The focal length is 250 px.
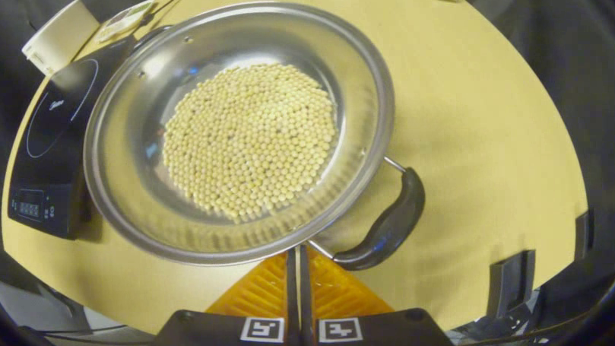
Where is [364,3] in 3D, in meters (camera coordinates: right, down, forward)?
(0.104, -0.330, 0.319)

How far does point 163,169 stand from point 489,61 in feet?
1.531

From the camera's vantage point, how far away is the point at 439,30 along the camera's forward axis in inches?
11.28

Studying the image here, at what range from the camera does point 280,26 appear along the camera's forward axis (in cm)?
20.4

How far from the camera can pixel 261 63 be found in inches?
9.24

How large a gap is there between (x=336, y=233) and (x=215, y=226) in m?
0.098

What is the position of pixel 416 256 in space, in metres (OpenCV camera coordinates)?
(0.094, 0.084, 0.187)

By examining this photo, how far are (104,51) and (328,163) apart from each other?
404 millimetres

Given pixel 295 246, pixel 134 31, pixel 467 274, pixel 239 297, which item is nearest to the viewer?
pixel 239 297

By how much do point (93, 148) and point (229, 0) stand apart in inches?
16.39

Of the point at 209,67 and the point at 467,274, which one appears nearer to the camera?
the point at 467,274

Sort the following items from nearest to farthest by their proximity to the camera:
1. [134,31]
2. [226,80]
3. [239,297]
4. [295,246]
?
[239,297], [295,246], [226,80], [134,31]

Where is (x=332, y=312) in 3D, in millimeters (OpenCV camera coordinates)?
(11, 65, 85)

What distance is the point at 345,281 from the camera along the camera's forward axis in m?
0.108

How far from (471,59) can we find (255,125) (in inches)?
12.81

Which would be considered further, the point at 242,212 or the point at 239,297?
the point at 242,212

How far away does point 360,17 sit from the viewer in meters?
0.302

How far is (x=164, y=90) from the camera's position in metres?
0.223

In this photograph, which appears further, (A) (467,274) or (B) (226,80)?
(B) (226,80)

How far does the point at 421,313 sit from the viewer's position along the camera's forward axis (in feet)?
0.227

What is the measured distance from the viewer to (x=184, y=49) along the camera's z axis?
21.3 cm

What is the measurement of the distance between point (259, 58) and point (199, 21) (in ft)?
0.286

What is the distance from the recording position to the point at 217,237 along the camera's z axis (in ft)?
0.528
